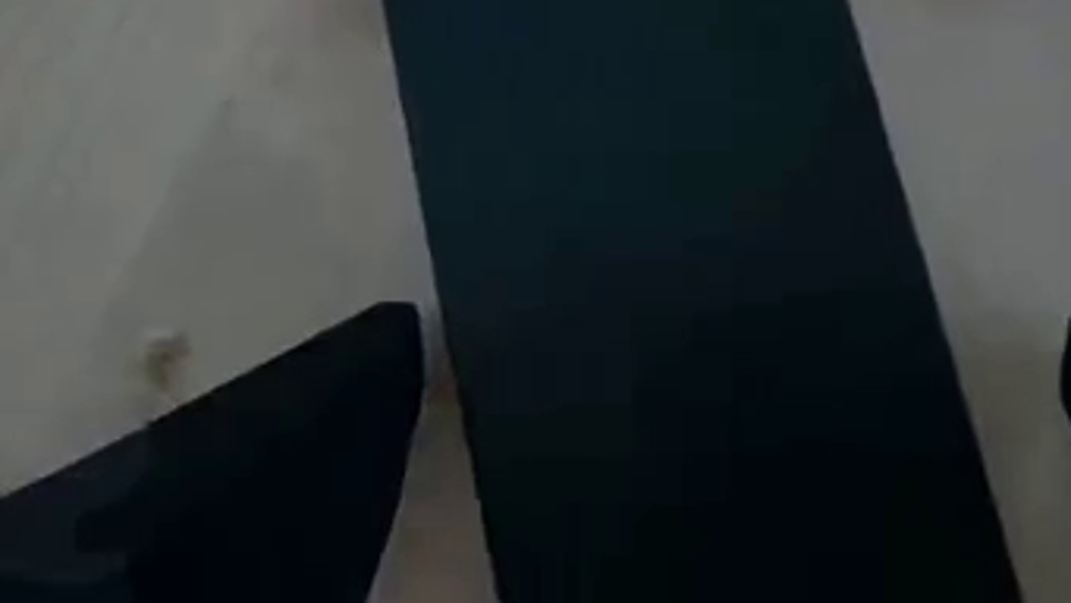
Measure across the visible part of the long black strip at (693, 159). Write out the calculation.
True span ≈ 5.2 cm
Opposite edges: (424, 213), (880, 123)
Span in the image = √((880 - 424)² + (213 - 123)²) = 465 px
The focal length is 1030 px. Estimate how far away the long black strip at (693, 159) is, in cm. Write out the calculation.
Distance = focal length · true span / span in the image = 1030 · 5.2 / 465 = 11.5 cm
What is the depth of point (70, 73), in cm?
13.1
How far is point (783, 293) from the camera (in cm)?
11.1
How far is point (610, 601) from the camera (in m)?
0.104
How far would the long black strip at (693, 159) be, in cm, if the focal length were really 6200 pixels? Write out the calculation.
Distance = focal length · true span / span in the image = 6200 · 5.2 / 465 = 69.3 cm
